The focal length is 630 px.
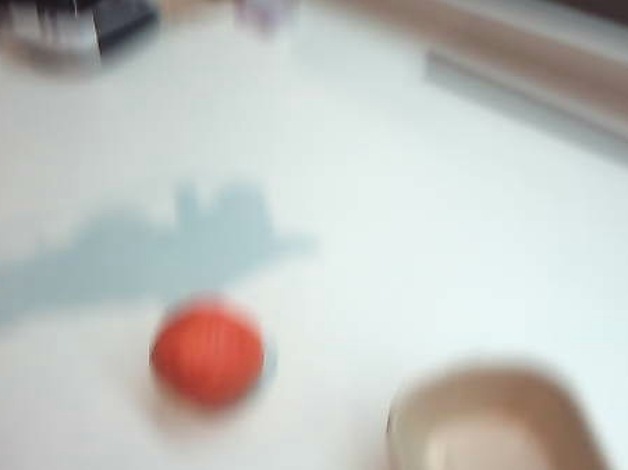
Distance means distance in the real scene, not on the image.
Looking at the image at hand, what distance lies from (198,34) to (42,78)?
194 millimetres

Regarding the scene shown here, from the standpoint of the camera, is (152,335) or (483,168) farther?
(483,168)

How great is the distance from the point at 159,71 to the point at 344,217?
343 mm

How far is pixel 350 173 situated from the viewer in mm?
589

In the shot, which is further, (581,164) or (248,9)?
(248,9)

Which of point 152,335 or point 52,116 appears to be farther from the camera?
point 52,116

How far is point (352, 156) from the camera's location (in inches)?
23.78

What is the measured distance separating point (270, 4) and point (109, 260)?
0.416 metres

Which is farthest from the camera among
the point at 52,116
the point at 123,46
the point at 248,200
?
the point at 123,46

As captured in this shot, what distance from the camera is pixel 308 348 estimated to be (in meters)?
0.467

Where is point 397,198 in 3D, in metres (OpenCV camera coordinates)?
(0.074, -0.033, 0.556)

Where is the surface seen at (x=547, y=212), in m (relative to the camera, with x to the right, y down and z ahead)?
(0.193, -0.019, 0.513)

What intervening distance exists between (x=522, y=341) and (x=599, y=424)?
0.075 metres

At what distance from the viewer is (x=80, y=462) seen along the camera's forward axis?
0.439m

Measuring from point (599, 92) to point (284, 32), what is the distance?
1.213 feet

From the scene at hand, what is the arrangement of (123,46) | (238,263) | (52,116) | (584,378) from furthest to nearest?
(123,46)
(52,116)
(238,263)
(584,378)

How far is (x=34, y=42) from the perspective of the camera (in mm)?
810

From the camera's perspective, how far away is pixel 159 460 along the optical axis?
428 millimetres

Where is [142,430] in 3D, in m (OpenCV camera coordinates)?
(-0.119, 0.137, 0.446)

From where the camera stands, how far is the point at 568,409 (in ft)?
1.166

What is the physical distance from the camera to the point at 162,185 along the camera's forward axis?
2.047ft

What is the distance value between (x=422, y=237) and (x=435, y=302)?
0.068 m

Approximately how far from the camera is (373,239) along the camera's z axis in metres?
0.528
